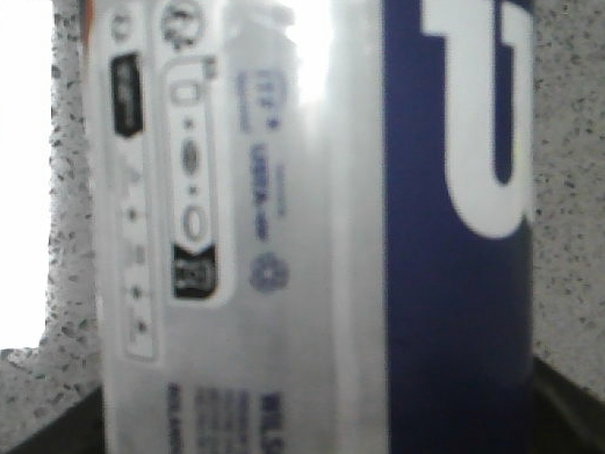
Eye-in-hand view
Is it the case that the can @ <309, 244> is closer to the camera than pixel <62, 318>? Yes
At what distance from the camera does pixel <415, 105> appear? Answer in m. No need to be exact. 0.07 m
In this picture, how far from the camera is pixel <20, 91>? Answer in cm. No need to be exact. 15 cm
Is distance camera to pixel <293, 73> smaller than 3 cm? No
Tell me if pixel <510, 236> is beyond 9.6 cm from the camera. No
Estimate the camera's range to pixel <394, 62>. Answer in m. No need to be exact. 0.07 m
